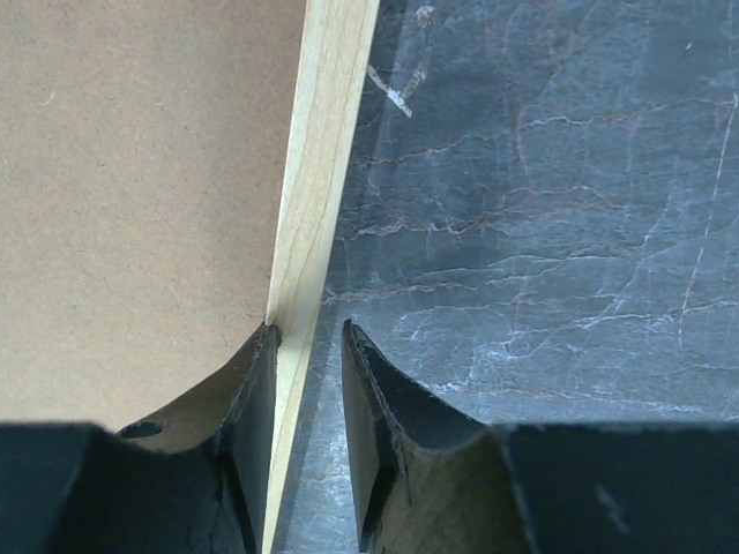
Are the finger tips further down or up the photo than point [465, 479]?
up

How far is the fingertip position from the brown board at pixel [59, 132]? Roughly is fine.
about 9 cm

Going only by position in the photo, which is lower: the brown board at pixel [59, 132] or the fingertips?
the fingertips

